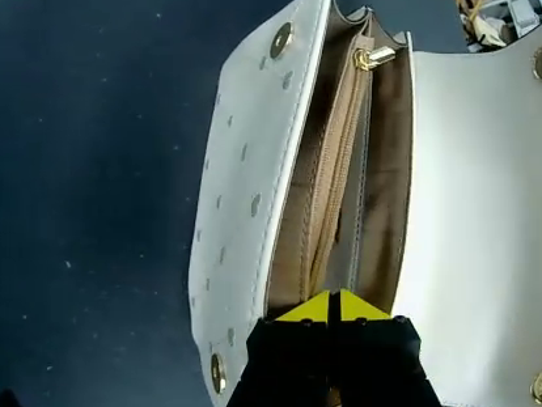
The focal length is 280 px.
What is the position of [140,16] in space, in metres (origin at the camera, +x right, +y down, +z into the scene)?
(-0.107, -0.133, 0.157)

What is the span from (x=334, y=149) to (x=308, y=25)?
0.175 feet

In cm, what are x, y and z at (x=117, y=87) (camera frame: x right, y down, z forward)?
(-10.9, -7.4, 15.6)

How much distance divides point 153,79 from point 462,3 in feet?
11.349

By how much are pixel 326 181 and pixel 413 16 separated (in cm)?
39.4

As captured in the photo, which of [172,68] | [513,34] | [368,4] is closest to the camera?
[172,68]

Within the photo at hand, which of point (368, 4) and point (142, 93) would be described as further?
point (368, 4)

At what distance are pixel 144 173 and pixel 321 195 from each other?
0.414ft

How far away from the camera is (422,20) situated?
32.3 centimetres

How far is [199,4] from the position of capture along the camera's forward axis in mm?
176

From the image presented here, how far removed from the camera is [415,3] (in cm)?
31.6

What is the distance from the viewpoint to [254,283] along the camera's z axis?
0.298ft

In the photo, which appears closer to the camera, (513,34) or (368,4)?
(368,4)

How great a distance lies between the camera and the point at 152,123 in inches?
6.69

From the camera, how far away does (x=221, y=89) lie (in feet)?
0.576

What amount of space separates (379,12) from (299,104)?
11.86 inches

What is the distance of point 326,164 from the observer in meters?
0.097

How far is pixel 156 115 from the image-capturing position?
0.171 m

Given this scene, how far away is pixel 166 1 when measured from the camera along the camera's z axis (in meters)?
0.164

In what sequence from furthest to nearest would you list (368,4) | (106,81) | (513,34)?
(513,34)
(368,4)
(106,81)

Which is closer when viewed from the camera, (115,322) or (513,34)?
(115,322)

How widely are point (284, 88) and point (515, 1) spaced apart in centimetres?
372.2

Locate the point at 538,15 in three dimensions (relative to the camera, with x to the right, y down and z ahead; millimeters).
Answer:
(2796, -2127, 1389)
